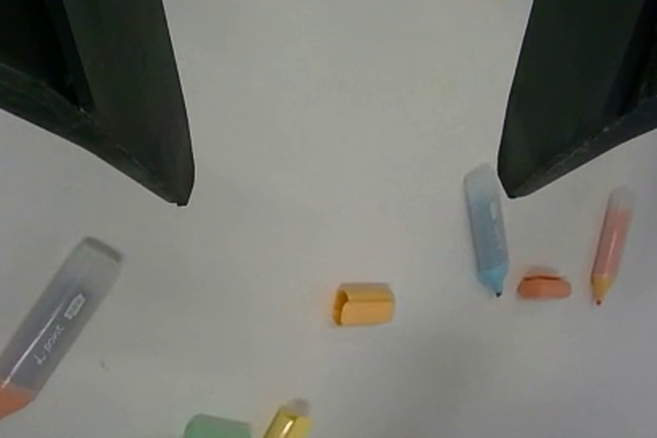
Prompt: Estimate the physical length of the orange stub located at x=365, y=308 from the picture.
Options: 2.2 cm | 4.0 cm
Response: 4.0 cm

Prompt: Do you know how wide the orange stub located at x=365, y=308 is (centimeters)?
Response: 2.5 cm

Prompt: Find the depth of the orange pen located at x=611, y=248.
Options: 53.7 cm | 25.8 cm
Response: 53.7 cm

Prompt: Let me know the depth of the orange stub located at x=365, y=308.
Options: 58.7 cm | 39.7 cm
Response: 39.7 cm

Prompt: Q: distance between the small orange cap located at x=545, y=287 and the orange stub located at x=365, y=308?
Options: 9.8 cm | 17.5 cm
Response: 17.5 cm

